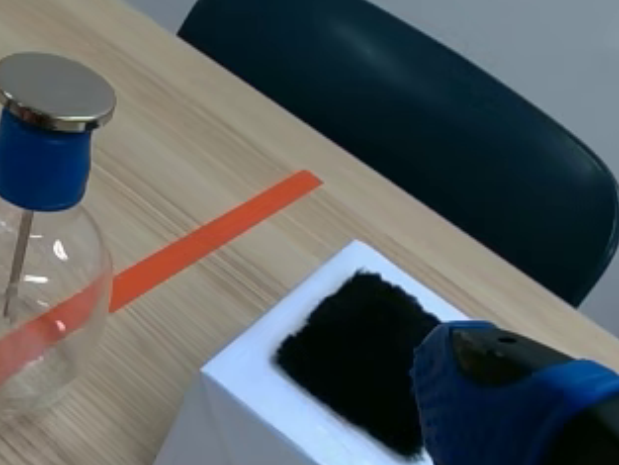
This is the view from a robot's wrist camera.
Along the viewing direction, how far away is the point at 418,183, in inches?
about 27.5 inches
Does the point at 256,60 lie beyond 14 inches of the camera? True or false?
true
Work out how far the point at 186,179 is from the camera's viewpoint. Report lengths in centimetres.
about 55.3 centimetres
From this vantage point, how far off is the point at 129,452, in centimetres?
about 35.8 centimetres
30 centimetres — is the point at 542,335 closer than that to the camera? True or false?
false
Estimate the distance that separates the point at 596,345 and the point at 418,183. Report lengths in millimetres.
about 198 millimetres
